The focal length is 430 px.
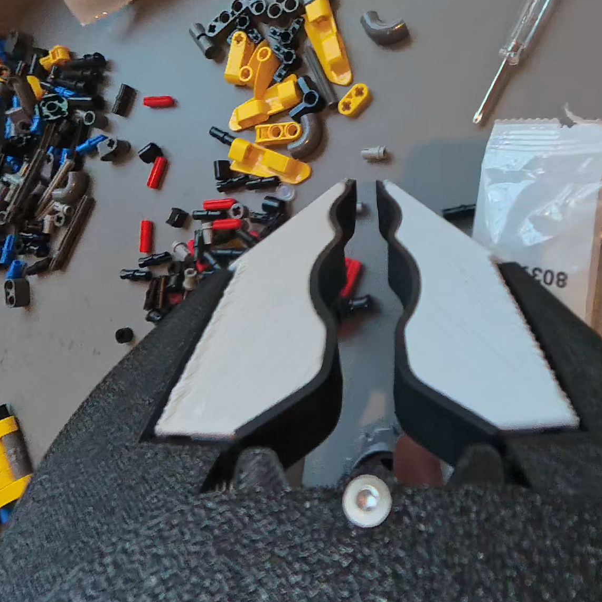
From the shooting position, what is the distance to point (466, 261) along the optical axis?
93 millimetres

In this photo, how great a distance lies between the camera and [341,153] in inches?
7.01

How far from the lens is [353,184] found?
0.439 ft

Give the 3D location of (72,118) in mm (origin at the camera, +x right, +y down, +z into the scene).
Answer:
(-121, -103, 241)

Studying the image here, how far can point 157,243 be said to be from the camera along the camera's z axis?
0.740 feet

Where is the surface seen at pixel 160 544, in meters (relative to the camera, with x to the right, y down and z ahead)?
(-0.015, 0.026, 0.056)

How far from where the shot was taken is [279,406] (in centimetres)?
7.2

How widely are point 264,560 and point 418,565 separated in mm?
17

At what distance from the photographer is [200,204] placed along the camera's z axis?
0.21 meters

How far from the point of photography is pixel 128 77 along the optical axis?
22.5 centimetres

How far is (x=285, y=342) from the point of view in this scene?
0.08 m

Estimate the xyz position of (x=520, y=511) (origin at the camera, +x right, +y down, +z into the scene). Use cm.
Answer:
(2.7, 2.5, 5.2)

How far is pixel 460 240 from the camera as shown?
9.9cm
